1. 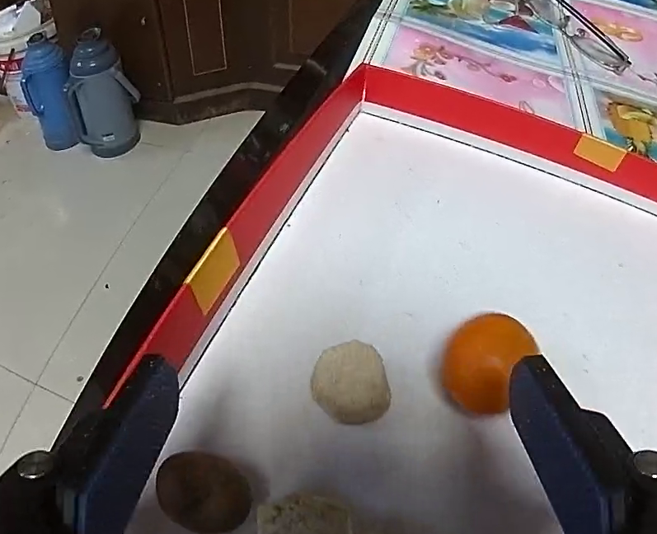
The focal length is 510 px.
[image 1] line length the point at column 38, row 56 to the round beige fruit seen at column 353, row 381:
139.4 cm
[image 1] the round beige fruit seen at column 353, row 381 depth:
13.9 cm
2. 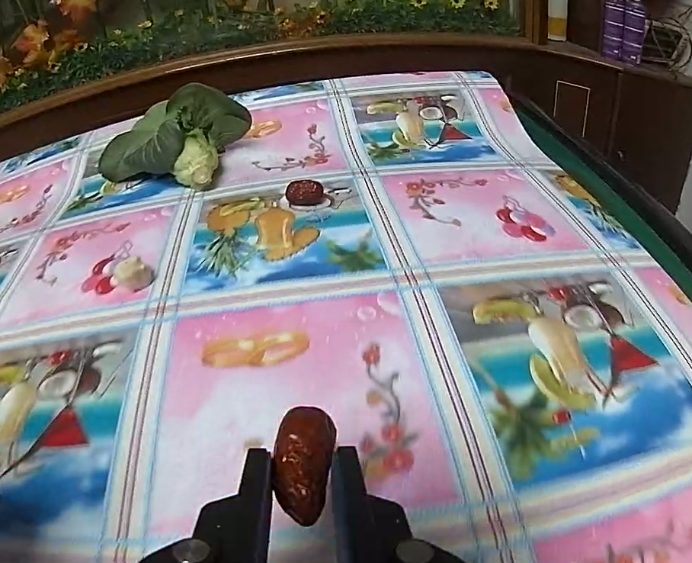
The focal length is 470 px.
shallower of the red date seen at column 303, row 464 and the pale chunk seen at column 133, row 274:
The red date
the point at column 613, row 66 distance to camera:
101.2 cm
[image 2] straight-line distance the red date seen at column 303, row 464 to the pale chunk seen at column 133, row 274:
20.9 cm
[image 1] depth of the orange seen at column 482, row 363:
13.3 cm
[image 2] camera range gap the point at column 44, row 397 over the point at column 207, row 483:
3.5 cm
